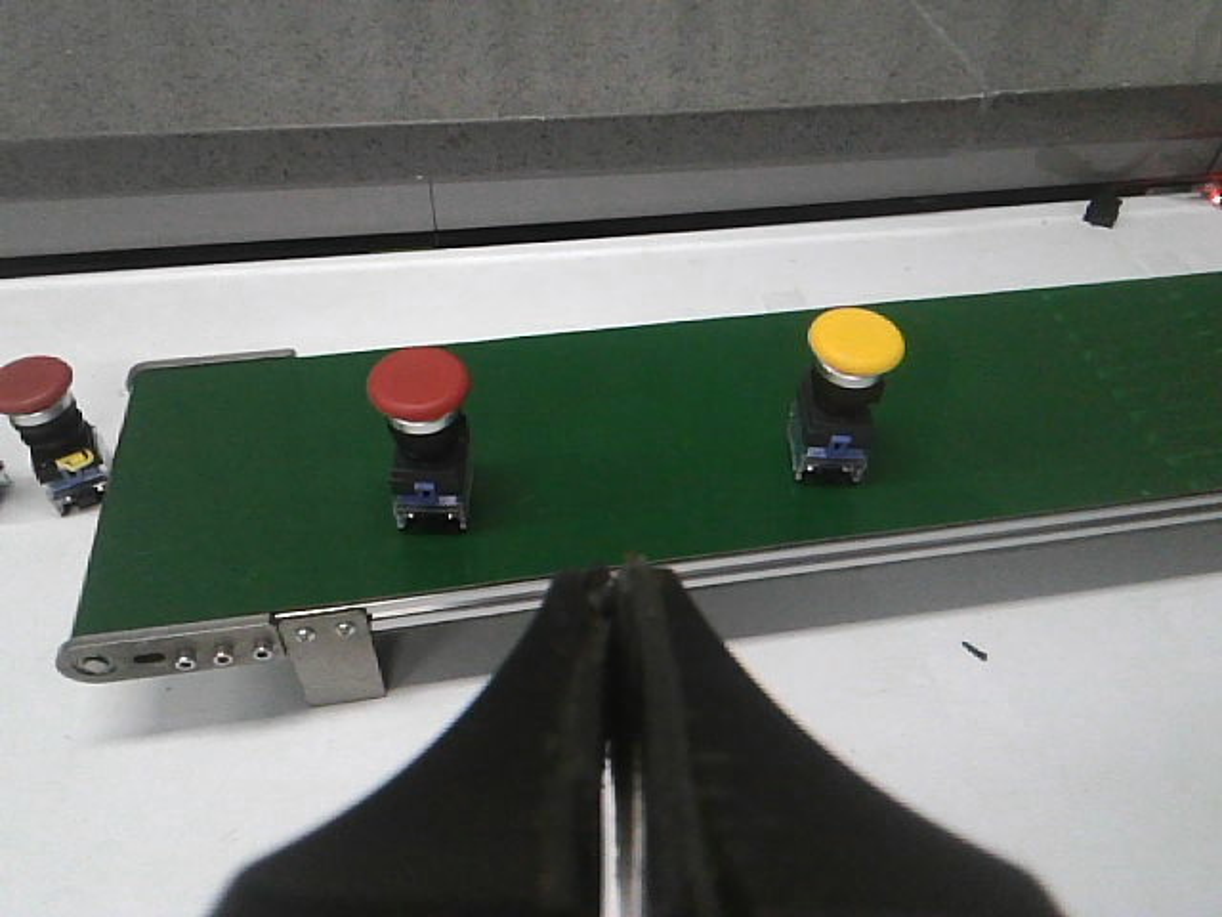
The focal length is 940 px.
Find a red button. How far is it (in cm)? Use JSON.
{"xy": [417, 383], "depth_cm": 36.3}
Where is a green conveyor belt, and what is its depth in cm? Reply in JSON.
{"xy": [1033, 402], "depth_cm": 46.6}
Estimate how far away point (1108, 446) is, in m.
0.447
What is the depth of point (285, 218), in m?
0.619
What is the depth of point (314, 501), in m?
0.408
